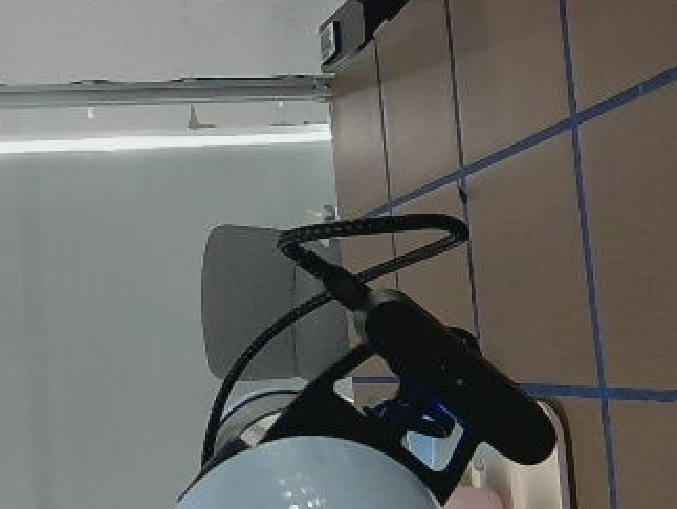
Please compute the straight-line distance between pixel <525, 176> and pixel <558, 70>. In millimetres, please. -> roughly 115 mm
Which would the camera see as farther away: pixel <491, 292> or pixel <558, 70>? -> pixel <491, 292>
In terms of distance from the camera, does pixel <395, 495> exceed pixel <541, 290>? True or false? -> false
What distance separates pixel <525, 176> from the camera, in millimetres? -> roughly 985 mm
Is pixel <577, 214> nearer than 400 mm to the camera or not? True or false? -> false
